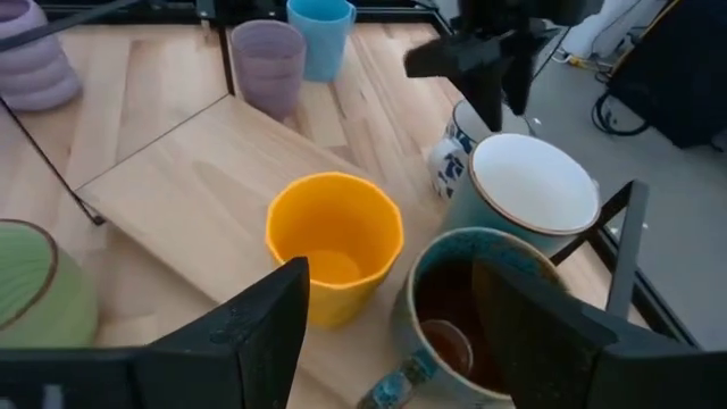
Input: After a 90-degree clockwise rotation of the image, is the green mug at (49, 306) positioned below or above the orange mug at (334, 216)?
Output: Above
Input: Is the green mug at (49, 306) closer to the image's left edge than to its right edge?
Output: Yes
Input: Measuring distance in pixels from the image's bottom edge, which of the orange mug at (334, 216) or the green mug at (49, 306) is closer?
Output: The green mug
